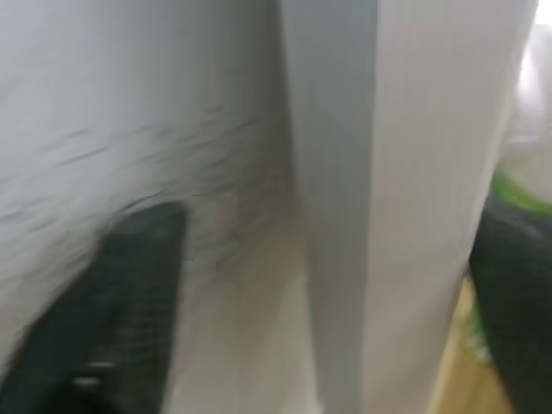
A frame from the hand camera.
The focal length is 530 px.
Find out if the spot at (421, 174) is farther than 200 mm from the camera No.
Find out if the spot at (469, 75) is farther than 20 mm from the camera Yes.
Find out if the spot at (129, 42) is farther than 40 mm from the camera Yes.
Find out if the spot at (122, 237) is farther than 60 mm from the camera Yes.
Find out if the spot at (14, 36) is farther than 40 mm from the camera Yes.
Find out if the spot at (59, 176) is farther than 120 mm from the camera No.
